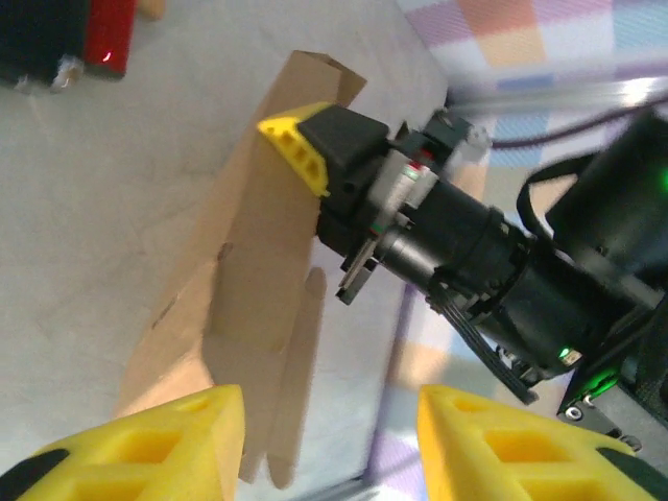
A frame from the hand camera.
Point <449, 361> is at a depth of 721 mm.
The depth of point <328, 373> exceeds that of point <275, 312> by 405 mm.
Relative to the camera, the cardboard at <252, 262> sits at a depth of 173 mm.
Checking point <454, 140> against point <391, 74>, the one with less depth is point <454, 140>.
